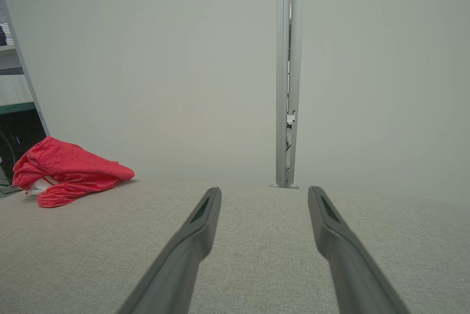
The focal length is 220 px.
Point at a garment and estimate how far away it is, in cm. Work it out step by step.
Position in the image: (65, 172)
Edge pixels: (59, 206), (83, 149)
Size in the image = √((83 - 59)² + (206 - 149)²) = 62 px
Real size ≈ 13.0 cm
Depth = focal length × real size / size in the image = 220 × 13.0 / 62 = 46.1 cm
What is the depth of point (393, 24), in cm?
56.4
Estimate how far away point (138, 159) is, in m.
0.876
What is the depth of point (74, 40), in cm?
72.8
